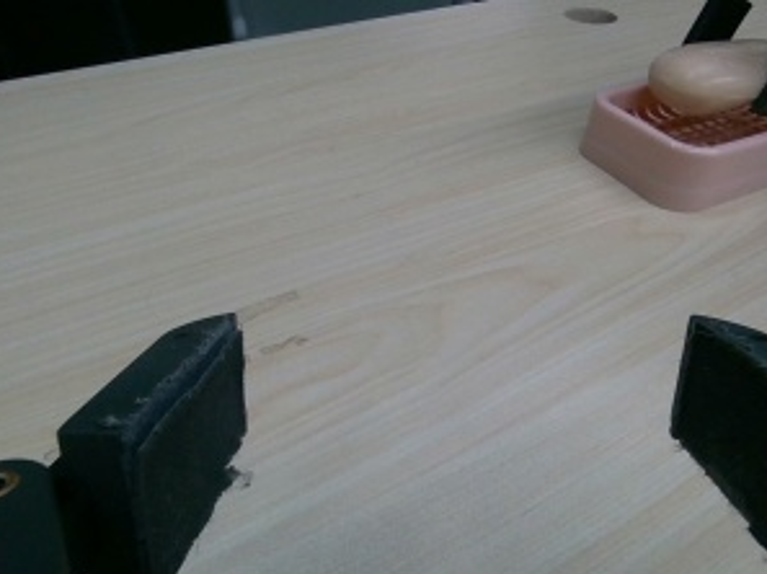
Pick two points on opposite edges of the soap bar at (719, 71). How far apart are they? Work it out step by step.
Actual size ~ 3.6 cm
Opposite edges: (717, 43), (722, 110)
Apparent size = sqrt((722 - 717)**2 + (110 - 43)**2) = 67 px
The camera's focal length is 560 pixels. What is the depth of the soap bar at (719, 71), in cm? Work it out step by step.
Distance from the camera = focal length * actual size / apparent size = 560 * 3.6 / 67 = 30.1 cm
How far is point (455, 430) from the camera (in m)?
0.199
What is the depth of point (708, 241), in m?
0.279
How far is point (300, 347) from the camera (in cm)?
22.5
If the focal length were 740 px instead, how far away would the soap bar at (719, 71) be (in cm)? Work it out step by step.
Distance from the camera = focal length * actual size / apparent size = 740 * 3.6 / 67 = 39.8 cm
